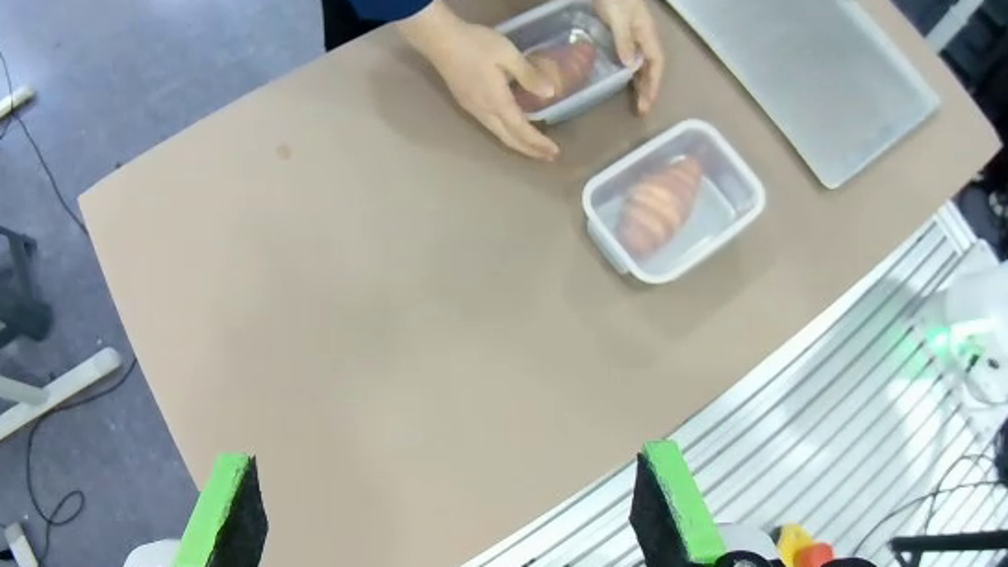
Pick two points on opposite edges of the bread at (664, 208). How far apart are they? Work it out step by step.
Real span ≈ 6.7 cm
Edge pixels: (638, 182), (682, 225)
Span in pixels = √((682 − 638)² + (225 − 182)²) = 62 px
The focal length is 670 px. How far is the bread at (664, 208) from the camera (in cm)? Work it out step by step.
Distance from the camera = focal length × real span / span in pixels = 670 × 6.7 / 62 = 72.4 cm
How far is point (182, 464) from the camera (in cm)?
149.1
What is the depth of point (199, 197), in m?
0.746
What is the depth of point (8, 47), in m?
1.915
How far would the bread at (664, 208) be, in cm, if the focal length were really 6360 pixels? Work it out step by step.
Distance from the camera = focal length × real span / span in pixels = 6360 × 6.7 / 62 = 687.3 cm
